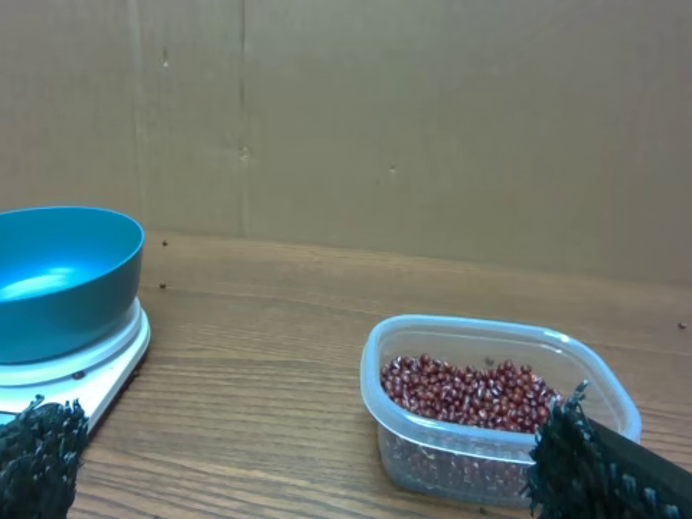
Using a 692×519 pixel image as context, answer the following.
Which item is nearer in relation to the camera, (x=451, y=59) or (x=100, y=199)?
(x=451, y=59)

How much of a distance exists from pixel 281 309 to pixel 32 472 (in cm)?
40.9

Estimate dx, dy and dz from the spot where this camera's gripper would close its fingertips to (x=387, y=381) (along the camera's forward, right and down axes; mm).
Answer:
(230, 34, 49)

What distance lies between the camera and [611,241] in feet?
2.001

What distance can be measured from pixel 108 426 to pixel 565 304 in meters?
0.475

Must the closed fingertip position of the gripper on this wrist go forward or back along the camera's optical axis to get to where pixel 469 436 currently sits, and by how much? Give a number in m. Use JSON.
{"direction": "forward", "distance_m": 0.155}

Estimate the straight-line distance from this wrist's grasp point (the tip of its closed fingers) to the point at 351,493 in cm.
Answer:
22.8

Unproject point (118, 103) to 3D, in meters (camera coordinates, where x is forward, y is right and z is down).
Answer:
(0.580, -0.293, -0.201)

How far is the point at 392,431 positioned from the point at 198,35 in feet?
1.643

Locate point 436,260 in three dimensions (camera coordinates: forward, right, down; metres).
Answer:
(0.626, 0.117, 0.001)

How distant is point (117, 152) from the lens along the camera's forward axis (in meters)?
0.606

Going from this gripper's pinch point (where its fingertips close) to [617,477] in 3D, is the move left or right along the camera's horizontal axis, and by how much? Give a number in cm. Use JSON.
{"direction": "right", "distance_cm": 4.9}

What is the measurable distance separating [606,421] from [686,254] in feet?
1.402

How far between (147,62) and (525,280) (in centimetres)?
53.9

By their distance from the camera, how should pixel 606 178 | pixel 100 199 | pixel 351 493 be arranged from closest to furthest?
pixel 351 493
pixel 606 178
pixel 100 199

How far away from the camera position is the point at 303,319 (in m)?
0.469

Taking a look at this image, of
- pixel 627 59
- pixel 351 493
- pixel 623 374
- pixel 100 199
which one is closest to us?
pixel 351 493

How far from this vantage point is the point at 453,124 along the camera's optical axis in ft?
1.855

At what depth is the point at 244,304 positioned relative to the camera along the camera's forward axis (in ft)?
1.583

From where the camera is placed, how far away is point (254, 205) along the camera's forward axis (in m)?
0.624

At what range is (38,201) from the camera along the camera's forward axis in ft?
2.110

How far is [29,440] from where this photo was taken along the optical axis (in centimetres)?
7.3

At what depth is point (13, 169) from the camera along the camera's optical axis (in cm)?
62.5

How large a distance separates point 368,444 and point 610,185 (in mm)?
450

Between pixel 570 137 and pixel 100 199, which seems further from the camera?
pixel 100 199

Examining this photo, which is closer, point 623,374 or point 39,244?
point 39,244

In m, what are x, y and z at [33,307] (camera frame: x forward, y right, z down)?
(0.280, -0.197, 0.031)
